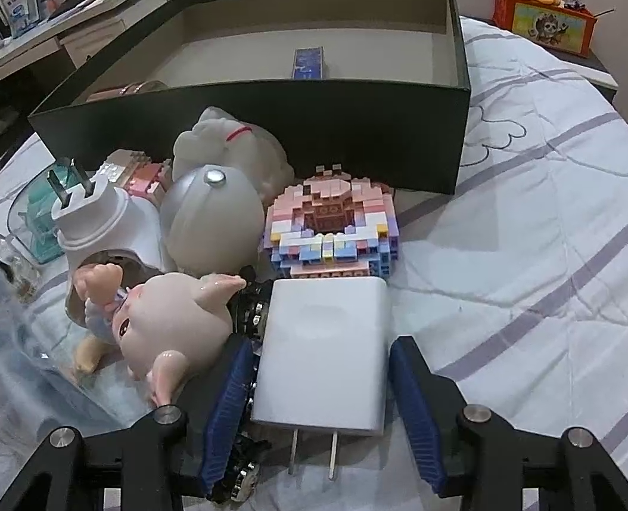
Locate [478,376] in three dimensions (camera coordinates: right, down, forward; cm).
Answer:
(5.6, 4.1, 11.2)

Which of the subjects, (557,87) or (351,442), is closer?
(351,442)

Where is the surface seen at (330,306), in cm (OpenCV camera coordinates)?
(0.5, 1.6, 11.6)

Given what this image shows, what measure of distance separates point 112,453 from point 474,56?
31.0cm

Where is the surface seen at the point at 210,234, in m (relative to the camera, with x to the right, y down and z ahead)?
(-0.038, -0.008, 0.131)

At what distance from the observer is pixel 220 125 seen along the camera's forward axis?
0.472ft

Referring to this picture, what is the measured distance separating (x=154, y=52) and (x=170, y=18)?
51 millimetres

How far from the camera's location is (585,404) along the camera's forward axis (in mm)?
96

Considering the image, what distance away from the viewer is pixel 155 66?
0.303 metres

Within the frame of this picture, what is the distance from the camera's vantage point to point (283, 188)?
16.3 cm

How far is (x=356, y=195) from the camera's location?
0.465 feet

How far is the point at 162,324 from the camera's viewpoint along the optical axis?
0.330 ft

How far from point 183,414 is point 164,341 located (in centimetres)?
3.1

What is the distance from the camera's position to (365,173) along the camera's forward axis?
167mm

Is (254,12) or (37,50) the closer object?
(254,12)

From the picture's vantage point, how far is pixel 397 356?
0.339ft

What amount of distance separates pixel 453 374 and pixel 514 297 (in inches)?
1.59

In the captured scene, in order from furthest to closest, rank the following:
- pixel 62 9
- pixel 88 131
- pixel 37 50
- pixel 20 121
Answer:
pixel 20 121 → pixel 62 9 → pixel 37 50 → pixel 88 131

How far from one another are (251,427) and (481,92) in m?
0.229

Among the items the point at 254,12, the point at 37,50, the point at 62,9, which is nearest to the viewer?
the point at 254,12

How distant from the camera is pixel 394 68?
237 millimetres

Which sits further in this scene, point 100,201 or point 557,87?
point 557,87

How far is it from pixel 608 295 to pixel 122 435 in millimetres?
176
